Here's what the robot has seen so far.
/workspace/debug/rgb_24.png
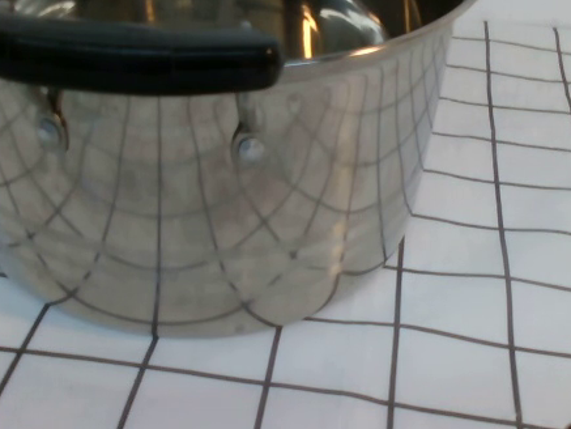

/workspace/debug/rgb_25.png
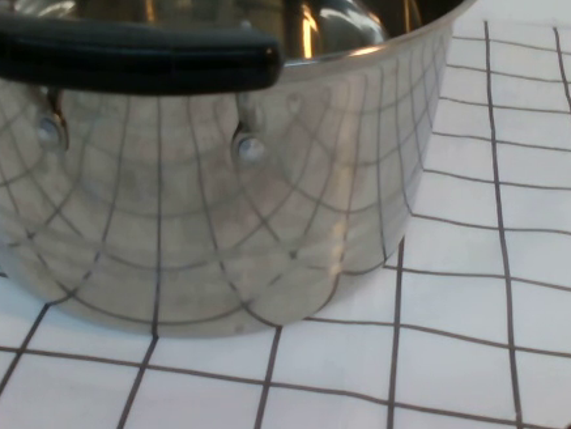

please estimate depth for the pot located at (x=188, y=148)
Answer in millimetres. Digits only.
249
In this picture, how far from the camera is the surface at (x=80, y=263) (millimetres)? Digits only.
294
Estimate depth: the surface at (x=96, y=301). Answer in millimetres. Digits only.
307
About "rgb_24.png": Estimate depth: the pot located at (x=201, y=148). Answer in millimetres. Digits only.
250
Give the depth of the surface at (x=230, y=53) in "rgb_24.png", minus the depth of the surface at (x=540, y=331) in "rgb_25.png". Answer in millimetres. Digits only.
-147
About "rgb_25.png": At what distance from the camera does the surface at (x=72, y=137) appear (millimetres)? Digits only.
250
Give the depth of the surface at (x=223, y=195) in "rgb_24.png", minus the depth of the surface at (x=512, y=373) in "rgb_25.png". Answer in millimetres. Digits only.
-43
